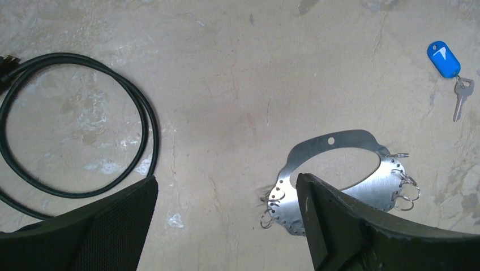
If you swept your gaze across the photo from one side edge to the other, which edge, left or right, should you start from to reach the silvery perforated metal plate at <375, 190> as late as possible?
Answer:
left
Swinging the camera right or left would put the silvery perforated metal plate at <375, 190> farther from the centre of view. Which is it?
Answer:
left
